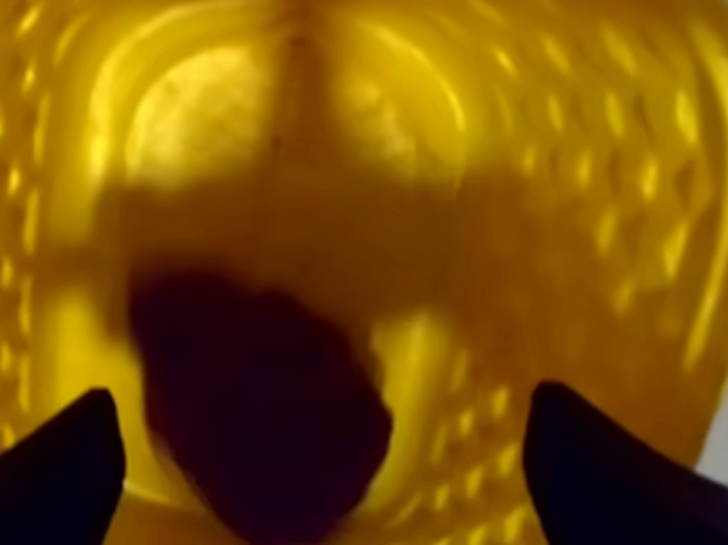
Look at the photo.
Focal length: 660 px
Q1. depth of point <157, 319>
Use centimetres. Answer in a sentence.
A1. The distance between the lens and point <157, 319> is 19.4 centimetres.

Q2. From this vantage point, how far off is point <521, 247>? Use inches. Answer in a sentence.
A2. Along the camera's viewing axis, point <521, 247> is 7.2 inches out.

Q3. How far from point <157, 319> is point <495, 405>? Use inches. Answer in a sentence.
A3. The 3D distance between point <495, 405> and point <157, 319> comes to 4.1 inches.

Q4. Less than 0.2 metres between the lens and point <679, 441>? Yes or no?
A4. Yes

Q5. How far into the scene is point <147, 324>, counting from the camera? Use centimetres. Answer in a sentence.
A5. Point <147, 324> sits 19.4 centimetres from the camera.

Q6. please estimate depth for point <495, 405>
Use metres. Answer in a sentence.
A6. Relative to the camera, point <495, 405> sits at a depth of 0.190 metres.

